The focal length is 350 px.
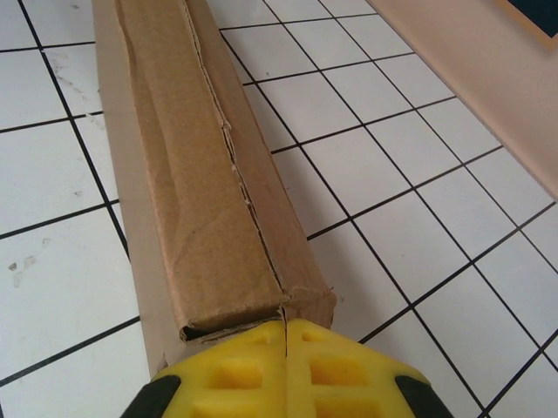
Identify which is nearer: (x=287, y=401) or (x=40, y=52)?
(x=287, y=401)

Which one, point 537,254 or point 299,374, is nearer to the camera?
point 299,374

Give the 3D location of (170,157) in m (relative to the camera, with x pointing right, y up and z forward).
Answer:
(-0.042, 0.021, 0.133)

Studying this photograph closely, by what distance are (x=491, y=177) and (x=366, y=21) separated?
31.6 cm

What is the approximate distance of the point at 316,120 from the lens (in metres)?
0.405

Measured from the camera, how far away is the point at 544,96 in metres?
0.456

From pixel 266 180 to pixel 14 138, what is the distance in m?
0.266

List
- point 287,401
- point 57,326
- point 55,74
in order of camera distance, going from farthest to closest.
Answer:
point 55,74 > point 57,326 > point 287,401

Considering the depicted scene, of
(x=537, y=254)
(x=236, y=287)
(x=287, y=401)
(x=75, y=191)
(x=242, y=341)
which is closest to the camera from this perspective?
(x=287, y=401)

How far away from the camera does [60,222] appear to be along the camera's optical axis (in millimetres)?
267

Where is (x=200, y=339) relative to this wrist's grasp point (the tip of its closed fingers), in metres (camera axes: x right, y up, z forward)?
(-0.026, -0.004, 0.010)

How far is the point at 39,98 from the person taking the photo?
31.6 centimetres

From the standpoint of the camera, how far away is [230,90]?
17.4 centimetres

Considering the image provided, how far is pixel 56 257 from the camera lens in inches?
9.97

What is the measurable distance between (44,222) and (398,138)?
38.2 centimetres

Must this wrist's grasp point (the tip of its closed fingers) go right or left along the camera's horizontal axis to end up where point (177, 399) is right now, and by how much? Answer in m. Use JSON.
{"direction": "left", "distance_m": 0.019}

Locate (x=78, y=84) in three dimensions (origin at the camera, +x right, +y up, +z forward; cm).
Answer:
(-19.8, 12.7, 33.7)

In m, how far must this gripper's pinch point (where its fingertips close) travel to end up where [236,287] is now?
0.024

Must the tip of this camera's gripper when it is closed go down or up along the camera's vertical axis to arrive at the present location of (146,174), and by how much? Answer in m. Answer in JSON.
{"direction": "up", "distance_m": 0.049}

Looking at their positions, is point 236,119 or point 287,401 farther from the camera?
point 236,119

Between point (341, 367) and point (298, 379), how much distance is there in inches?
0.50

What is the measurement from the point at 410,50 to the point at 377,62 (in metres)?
0.087

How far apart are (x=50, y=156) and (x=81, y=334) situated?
156mm

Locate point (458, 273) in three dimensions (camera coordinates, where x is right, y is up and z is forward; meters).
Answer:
(0.183, -0.063, 0.349)

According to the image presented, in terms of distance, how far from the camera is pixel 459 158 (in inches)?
17.46

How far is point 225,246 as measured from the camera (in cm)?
11.5

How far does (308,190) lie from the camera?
0.351 m
